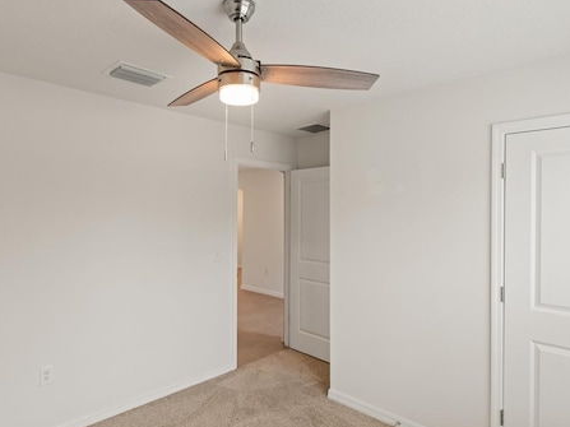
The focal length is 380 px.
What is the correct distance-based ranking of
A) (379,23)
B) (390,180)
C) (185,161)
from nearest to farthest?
(379,23), (390,180), (185,161)

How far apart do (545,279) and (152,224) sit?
2.80 m

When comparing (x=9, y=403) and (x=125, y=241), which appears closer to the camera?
(x=9, y=403)

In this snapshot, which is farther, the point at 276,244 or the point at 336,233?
the point at 276,244

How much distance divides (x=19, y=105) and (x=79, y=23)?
107 cm

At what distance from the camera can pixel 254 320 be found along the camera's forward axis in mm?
5514

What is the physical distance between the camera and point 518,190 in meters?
2.28

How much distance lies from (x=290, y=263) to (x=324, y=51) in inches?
107

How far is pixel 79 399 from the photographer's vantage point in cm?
275

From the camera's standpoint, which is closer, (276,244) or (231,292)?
(231,292)

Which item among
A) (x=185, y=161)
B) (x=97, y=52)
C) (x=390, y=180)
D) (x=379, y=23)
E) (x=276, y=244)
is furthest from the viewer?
(x=276, y=244)

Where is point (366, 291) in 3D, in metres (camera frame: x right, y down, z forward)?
(0.65, 0.62, 3.02)

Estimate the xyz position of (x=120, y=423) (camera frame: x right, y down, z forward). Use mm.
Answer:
(-1220, 1561, 2783)

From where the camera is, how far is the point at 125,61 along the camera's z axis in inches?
88.5

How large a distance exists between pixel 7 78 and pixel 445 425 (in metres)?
3.69

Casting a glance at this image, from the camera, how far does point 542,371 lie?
87.0 inches

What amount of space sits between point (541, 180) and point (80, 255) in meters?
3.06

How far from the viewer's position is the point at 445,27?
1840 mm

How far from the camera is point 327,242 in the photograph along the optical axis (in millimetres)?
3982

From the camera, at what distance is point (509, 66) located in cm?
231

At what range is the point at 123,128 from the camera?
3.00m

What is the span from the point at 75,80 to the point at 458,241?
9.13ft

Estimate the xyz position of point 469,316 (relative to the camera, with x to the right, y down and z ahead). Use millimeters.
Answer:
(1197, 671, 2478)
